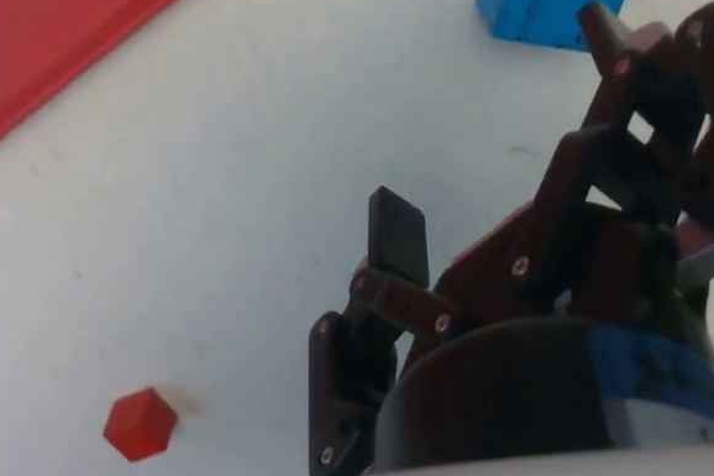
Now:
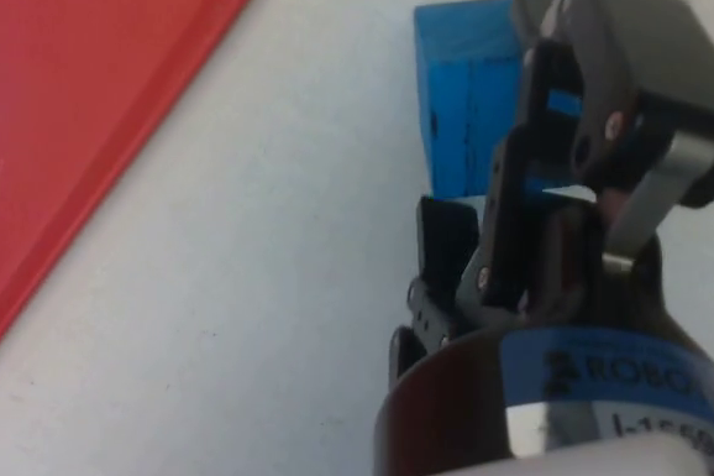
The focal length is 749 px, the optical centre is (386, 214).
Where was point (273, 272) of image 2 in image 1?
[309, 99]
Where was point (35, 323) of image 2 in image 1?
[80, 95]
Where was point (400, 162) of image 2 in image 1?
[448, 22]
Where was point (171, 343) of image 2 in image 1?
[196, 146]
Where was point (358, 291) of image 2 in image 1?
[375, 135]
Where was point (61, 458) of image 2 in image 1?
[52, 241]
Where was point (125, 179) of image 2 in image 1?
out of view
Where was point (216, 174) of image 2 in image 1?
out of view
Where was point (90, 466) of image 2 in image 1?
[77, 257]
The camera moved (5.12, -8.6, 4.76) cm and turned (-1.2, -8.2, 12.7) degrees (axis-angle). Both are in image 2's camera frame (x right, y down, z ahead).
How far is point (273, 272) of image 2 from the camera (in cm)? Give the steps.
Same point in image 1: (309, 99)
Lens distortion: small
Without the rotation = (309, 99) rotated by (1.2, 8.2, -12.7) degrees = (391, 92)
Disparity in y = 92 - 272 = -180 px
Pixels from centre = 92 - 214 = -122 px
Depth = (focal length · move down - pixels from centre · move ahead) / disparity = (749 · (-8.6) - (-122) · 4.76) / (-180) = (-6441.4 - (-580.72)) / (-180) = -5860.68 / (-180) = 32.6 cm
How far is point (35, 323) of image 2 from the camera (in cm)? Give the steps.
Same point in image 1: (80, 95)
Lens distortion: small
Without the rotation = (80, 95) rotated by (1.2, 8.2, -12.7) degrees = (178, 141)
Disparity in y = 141 - 323 = -182 px
Pixels from centre = 141 - 214 = -73 px
Depth = (focal length · move down - pixels from centre · move ahead) / disparity = (749 · (-8.6) - (-73) · 4.76) / (-182) = (-6441.4 - (-347.48)) / (-182) = -6093.92 / (-182) = 33.5 cm
